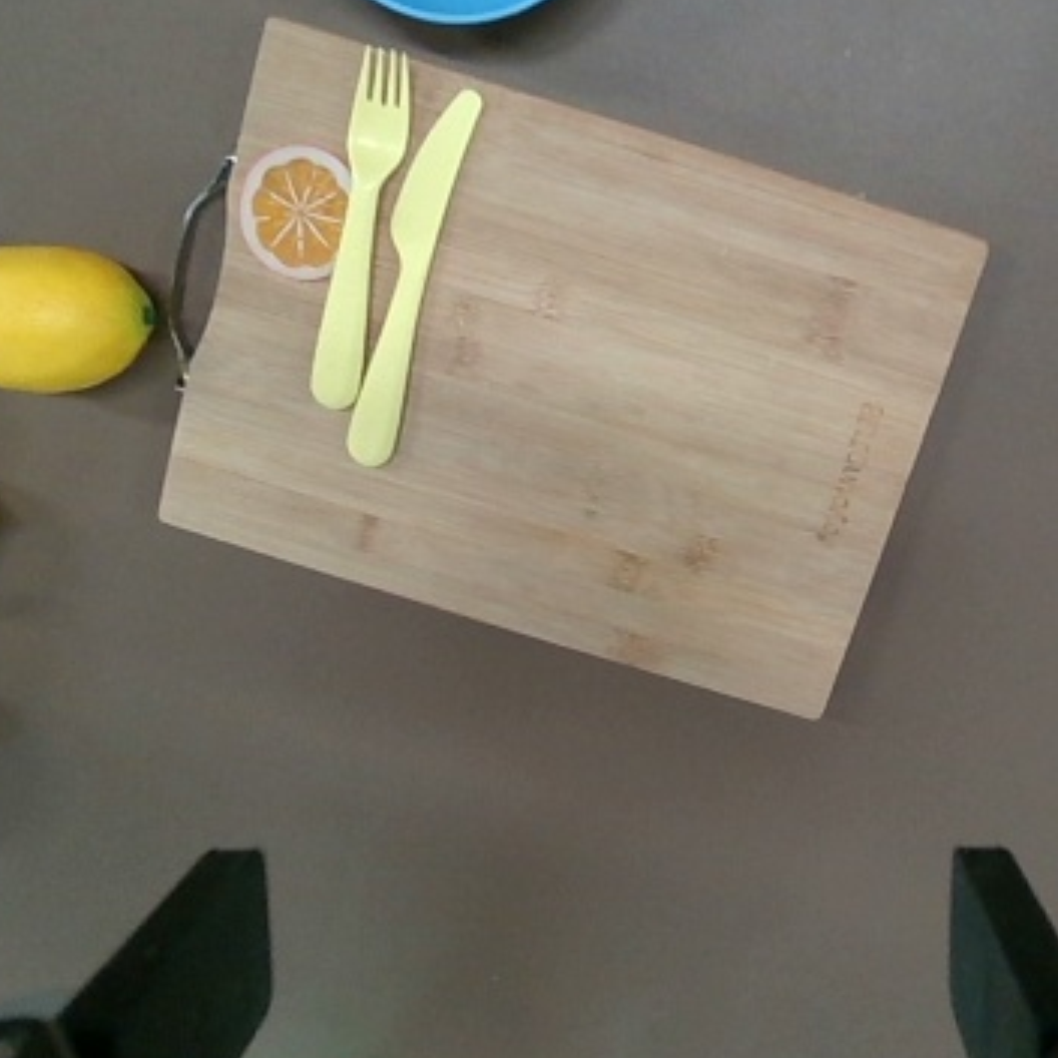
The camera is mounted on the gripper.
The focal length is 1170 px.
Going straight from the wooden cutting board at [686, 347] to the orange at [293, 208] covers 0.184 metres.
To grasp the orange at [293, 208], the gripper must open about 0.045 metres.
